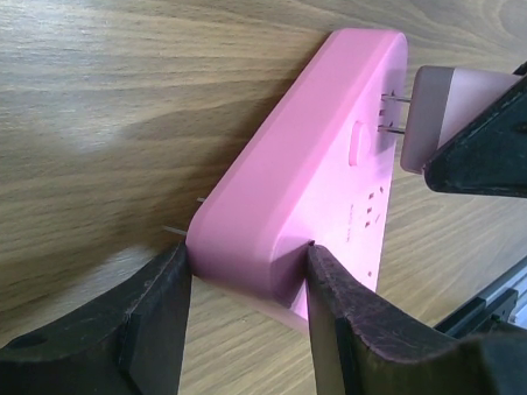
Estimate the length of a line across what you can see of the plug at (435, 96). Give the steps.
Actual span ≈ 2.5 cm
Opposite edges: (416, 76), (465, 126)
Apparent span = √((465 − 416)² + (126 − 76)²) = 70 px
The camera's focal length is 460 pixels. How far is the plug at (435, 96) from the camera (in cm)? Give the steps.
Distance from the camera = focal length × actual span / apparent span = 460 × 2.5 / 70 = 16.4 cm
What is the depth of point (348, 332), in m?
0.081
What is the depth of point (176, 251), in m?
0.136
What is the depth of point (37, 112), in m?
0.127
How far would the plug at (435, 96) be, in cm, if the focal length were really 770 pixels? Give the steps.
Distance from the camera = focal length × actual span / apparent span = 770 × 2.5 / 70 = 27.5 cm
